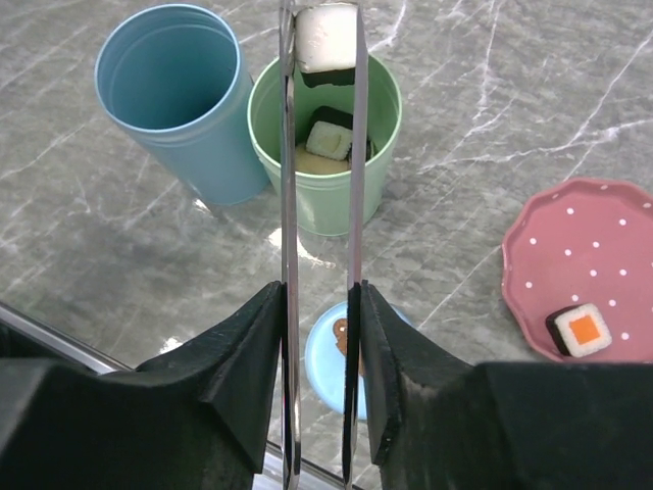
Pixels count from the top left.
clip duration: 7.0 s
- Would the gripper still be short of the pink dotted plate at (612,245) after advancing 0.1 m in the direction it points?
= yes
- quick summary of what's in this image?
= A gripper holds a white and black piece over a green cup on a grey marbled surface, with a blue cup, a pink dotted plate and a small blue plate around it.
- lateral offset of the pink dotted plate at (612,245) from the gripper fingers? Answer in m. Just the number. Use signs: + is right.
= 0.279
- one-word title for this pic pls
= Tabletop
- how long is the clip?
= The clip is 7.0 s long.
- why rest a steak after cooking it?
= Resting lets the meat hold on to more of its juices when you cut it.
